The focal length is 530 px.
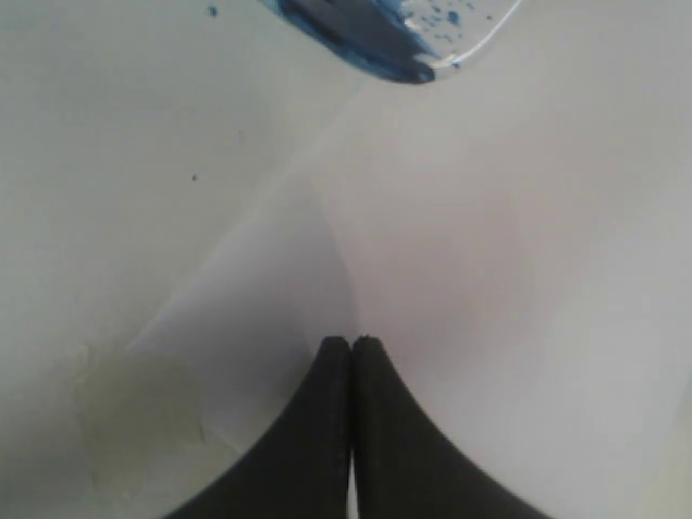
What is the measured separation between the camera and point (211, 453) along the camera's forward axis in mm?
106

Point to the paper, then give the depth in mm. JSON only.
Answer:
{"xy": [499, 270], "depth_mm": 153}

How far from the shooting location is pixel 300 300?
11.5cm

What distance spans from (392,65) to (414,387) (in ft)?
0.26

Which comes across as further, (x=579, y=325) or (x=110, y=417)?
(x=579, y=325)

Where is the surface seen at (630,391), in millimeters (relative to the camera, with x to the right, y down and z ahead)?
(104, 48, 201)

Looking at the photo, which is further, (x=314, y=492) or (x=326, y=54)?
(x=326, y=54)

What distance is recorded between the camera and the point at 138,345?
96 millimetres

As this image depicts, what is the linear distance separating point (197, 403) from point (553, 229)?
0.388ft

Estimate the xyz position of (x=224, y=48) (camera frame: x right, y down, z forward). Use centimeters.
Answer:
(-2.3, -4.0, 10.1)

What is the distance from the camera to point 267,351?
0.364ft

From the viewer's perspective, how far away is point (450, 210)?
0.14 m

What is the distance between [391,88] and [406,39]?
2.7 cm

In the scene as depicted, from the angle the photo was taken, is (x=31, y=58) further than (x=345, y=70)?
No

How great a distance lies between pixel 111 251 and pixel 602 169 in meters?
0.16

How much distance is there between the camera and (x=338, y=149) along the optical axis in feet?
0.39

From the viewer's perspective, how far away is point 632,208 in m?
0.20

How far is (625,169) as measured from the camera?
0.19 meters
